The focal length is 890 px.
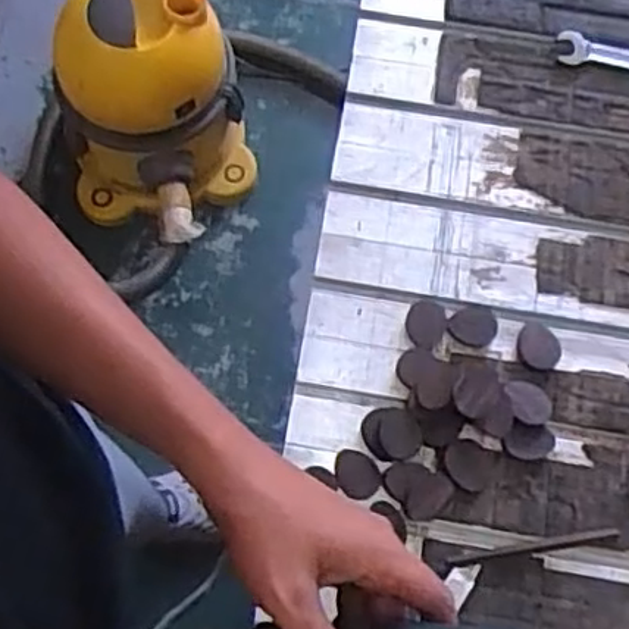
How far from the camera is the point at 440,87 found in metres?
0.898

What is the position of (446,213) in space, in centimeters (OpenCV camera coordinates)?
(12.5, -9.6, 84.9)

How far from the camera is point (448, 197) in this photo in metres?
0.855

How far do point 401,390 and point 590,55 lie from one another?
406 mm

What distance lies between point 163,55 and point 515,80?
26.36 inches

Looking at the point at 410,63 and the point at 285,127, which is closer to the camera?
the point at 410,63

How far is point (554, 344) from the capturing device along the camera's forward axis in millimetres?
805

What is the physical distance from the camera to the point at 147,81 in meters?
1.390

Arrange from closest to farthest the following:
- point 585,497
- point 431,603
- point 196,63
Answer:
1. point 431,603
2. point 585,497
3. point 196,63

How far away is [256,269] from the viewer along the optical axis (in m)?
1.623

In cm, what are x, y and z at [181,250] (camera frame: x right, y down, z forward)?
(-24.5, -11.8, 163.9)

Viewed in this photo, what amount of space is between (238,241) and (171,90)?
1.084 ft

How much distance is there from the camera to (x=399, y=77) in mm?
896

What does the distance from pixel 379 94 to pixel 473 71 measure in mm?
100

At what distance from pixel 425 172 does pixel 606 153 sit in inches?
7.12

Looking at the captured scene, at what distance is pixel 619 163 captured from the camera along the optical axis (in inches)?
34.30

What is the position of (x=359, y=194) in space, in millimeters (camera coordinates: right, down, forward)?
(43, -115, 852)

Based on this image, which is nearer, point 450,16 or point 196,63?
point 450,16

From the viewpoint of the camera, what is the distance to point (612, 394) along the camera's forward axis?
798mm

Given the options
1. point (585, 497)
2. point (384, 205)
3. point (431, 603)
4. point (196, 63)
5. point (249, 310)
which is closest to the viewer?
point (431, 603)

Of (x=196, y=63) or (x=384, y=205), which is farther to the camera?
(x=196, y=63)

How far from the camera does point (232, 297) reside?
1.624 metres

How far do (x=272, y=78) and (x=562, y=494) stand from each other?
3.869 feet
